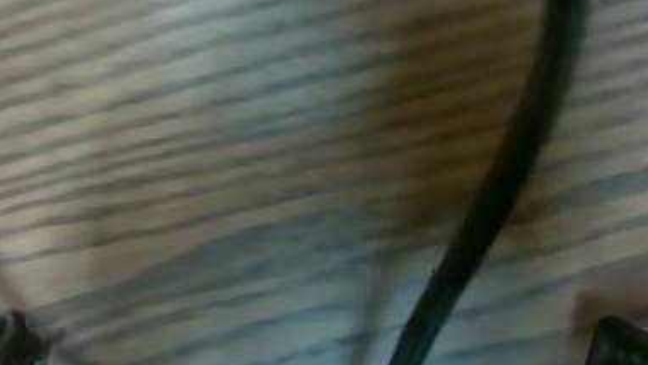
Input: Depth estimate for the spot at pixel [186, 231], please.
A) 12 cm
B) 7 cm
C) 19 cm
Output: A
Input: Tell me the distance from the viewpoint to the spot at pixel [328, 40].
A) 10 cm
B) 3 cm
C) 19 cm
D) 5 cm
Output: A
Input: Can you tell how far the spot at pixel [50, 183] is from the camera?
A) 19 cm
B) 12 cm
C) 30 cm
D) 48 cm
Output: B
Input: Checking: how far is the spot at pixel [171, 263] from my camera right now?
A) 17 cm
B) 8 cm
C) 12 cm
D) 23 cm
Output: C
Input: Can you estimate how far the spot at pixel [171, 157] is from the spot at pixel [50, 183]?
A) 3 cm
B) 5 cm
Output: A
